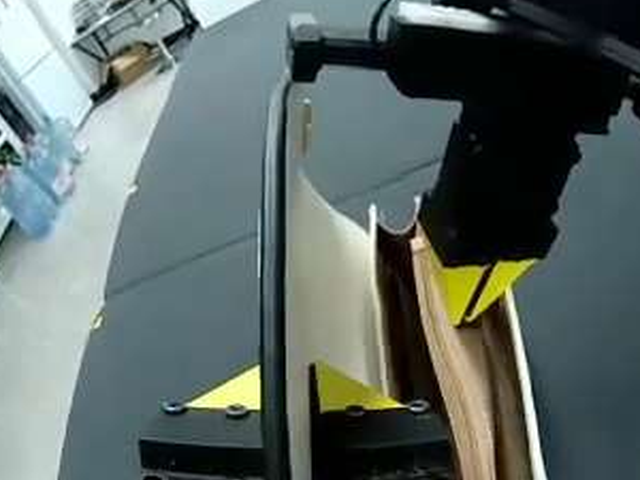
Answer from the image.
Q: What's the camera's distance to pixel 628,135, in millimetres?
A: The depth is 349 millimetres.
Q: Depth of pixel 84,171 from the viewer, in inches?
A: Somewhere near 130.2 inches.
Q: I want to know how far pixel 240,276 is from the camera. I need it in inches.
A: I'd estimate 17.7 inches.
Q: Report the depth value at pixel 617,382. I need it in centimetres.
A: Estimated at 23.2 centimetres.
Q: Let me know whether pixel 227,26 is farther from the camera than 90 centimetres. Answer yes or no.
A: yes
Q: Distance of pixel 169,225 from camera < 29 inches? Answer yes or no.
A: yes
